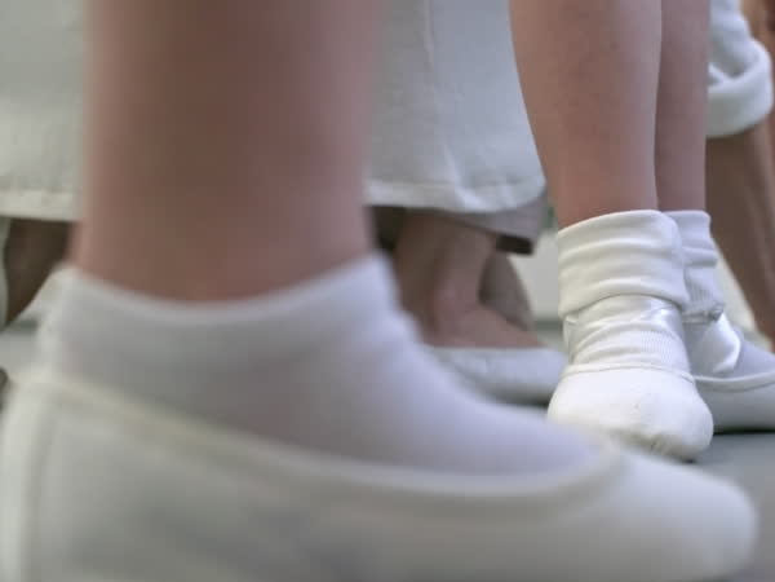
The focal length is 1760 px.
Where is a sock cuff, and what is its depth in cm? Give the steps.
Pixel: (224, 318)
Opposite edges: (43, 331), (397, 305)
Apparent size = √((397 - 43)² + (331 - 305)²) = 355 px
True size ≈ 9.2 cm
Distance from the camera = focal length × true size / apparent size = 1760 × 9.2 / 355 = 45.6 cm
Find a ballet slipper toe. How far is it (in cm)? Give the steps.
Pixel: (636, 409)
Opposite edges: (556, 392), (713, 427)
Apparent size = √((713 - 556)² + (427 - 392)²) = 161 px
True size ≈ 5.9 cm
Distance from the camera = focal length × true size / apparent size = 1760 × 5.9 / 161 = 64.5 cm
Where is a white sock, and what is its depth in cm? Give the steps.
Pixel: (299, 370)
Opposite edges: (54, 312), (585, 448)
Apparent size = √((585 - 54)² + (448 - 312)²) = 548 px
True size ≈ 14.4 cm
Distance from the camera = focal length × true size / apparent size = 1760 × 14.4 / 548 = 46.2 cm
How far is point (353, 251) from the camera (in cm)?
47.2
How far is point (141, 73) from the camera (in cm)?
45.9
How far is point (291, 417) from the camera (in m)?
0.463
